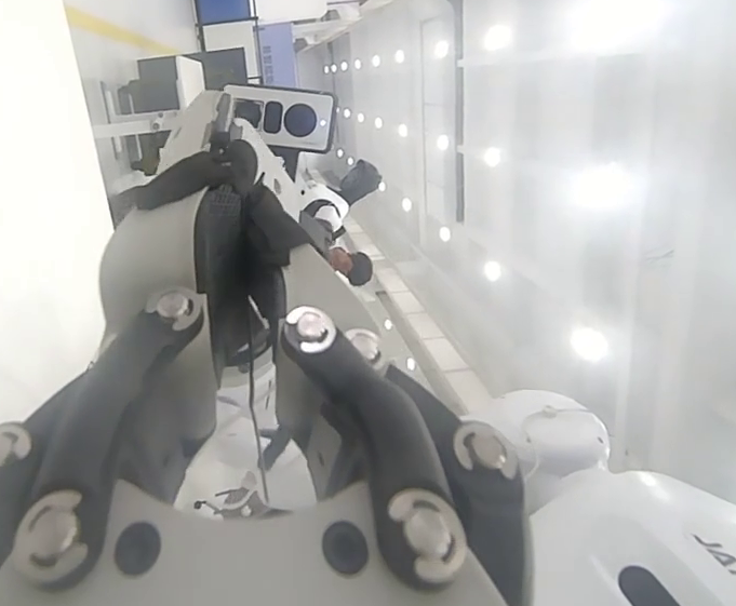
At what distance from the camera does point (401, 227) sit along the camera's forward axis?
7003 millimetres

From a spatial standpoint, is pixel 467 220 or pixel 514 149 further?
pixel 467 220

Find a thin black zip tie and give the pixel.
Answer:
(253, 402)

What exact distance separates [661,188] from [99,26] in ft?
13.540

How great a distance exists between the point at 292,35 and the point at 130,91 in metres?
3.922

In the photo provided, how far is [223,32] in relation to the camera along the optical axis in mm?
4930

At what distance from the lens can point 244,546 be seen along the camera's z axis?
0.218ft

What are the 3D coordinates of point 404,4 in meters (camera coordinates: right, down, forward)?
(0.505, -4.024, 6.132)

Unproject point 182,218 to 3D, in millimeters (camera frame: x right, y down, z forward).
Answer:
(-42, -19, 102)

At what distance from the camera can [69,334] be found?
1.736 feet

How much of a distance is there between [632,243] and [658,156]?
0.727 m

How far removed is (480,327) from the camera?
6.128 m

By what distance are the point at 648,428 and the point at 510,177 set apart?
2.461m

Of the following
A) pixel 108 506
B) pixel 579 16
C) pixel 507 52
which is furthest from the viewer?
pixel 507 52

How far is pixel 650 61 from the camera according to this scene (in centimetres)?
389.4

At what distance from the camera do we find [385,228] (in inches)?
276.05

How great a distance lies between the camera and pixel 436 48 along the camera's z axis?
6.039 meters

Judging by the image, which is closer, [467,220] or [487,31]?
[487,31]
